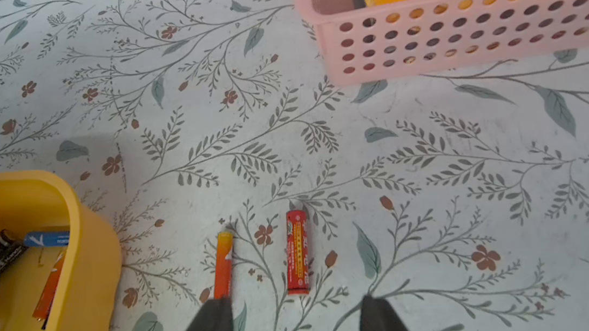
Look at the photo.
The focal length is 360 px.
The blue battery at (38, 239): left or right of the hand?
Left.
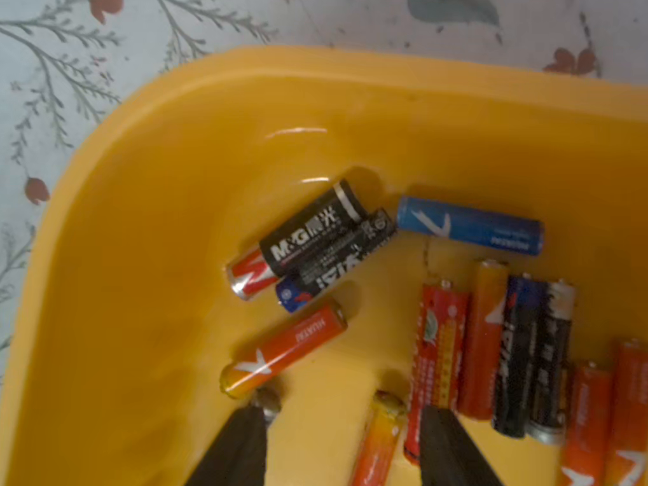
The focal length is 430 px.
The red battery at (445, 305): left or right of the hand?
Right.
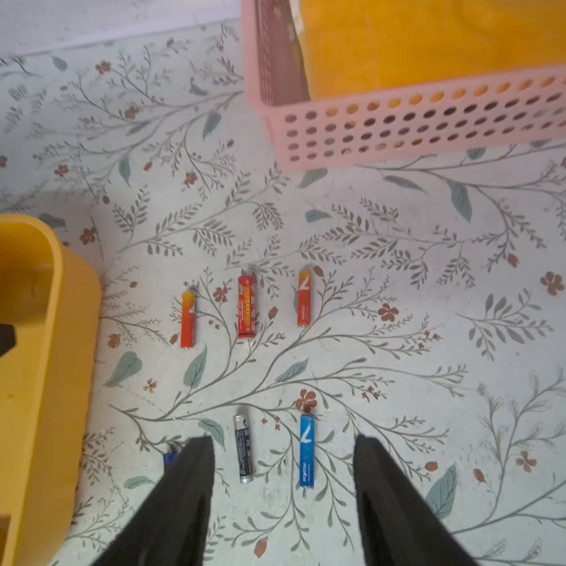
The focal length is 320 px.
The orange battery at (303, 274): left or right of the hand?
Right.
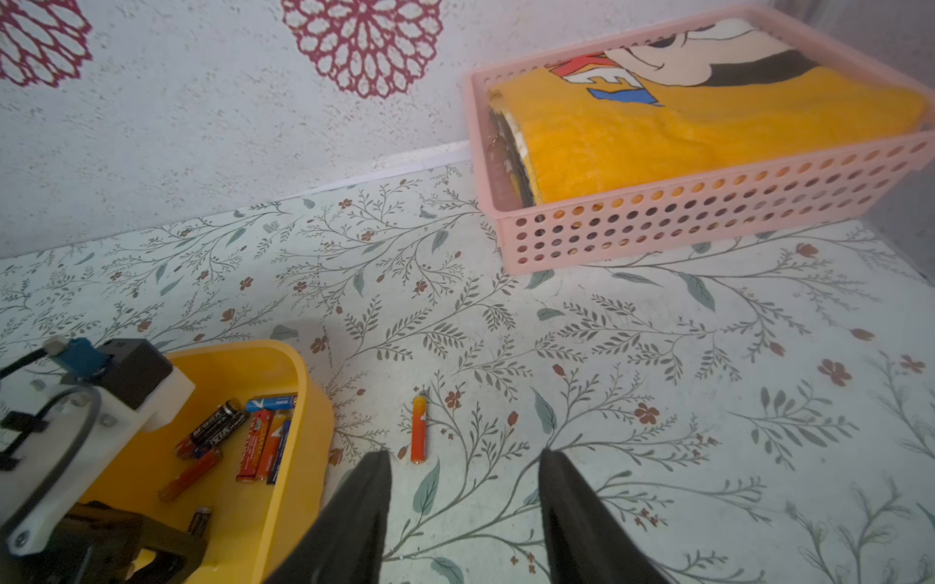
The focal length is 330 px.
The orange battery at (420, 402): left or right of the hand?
Left.
